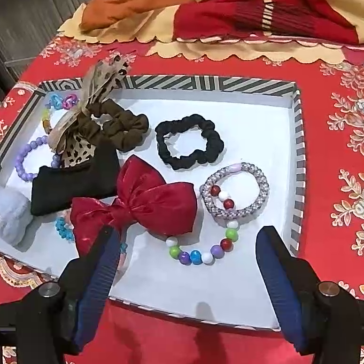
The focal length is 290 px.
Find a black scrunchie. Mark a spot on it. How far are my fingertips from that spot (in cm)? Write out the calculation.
Where the fingertips would meet: at (186, 239), depth ≈ 12.9 cm
Black scrunchie: at (212, 145), depth ≈ 27.4 cm
Ahead = object depth - fingertip depth = 27.4 - 12.9 = 14.5 cm
Right of the fingertips ≈ 2.5 cm
Down from the fingertips ≈ -4.9 cm
Total distance = sqrt(ahead^2 + right^2 + down^2) = sqrt(14.5^2 + 2.5^2 + (-4.9)^2) = 15.5 cm
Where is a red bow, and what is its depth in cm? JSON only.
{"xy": [143, 197], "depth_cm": 23.6}
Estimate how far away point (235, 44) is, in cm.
37.8
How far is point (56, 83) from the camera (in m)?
0.35
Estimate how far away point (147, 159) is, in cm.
29.2
